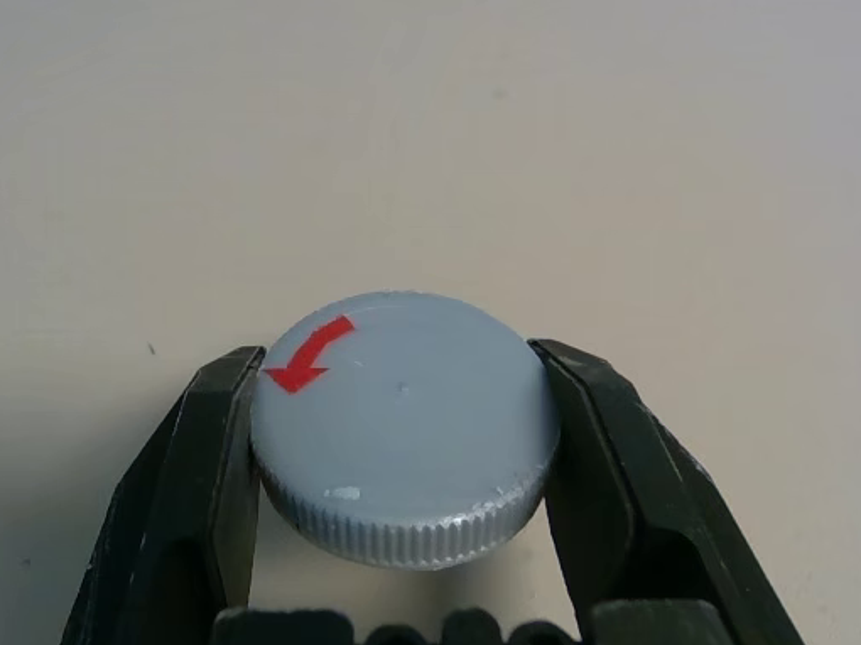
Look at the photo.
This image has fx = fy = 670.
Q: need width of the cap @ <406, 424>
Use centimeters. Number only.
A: 4.8
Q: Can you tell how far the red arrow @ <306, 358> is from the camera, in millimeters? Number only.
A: 114
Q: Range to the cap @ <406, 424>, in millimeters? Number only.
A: 105
